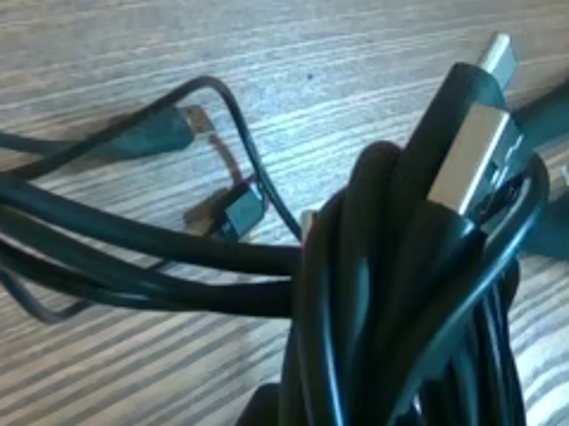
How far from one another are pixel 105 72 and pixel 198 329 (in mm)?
88

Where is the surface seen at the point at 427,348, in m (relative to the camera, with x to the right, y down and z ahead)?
(0.017, 0.016, 0.090)

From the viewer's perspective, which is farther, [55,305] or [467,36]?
[467,36]

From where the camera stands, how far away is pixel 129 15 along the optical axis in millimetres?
252

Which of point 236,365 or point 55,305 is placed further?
point 236,365

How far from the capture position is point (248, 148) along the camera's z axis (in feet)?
0.90

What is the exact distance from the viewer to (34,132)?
231 millimetres

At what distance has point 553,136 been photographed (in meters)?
0.13

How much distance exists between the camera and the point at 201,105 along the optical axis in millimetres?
265

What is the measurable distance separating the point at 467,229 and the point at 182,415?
17.4 centimetres

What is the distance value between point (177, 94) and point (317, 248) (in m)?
0.17

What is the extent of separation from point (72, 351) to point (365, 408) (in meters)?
0.16

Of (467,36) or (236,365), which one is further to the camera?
(467,36)

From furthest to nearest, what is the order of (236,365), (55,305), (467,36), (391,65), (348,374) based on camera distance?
(467,36) → (391,65) → (236,365) → (55,305) → (348,374)

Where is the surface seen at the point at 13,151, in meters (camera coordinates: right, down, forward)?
(-0.078, -0.018, 0.227)

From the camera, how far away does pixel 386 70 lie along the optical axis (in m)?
0.32

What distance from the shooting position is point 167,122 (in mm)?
257

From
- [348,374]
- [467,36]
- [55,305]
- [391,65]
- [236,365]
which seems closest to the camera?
[348,374]

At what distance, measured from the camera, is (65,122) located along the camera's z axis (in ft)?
0.78

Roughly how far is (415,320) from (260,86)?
7.78 inches

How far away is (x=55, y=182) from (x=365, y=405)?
0.17m

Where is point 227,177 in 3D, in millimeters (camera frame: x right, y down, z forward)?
(-19, -13, 269)

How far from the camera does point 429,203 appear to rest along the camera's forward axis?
101 millimetres
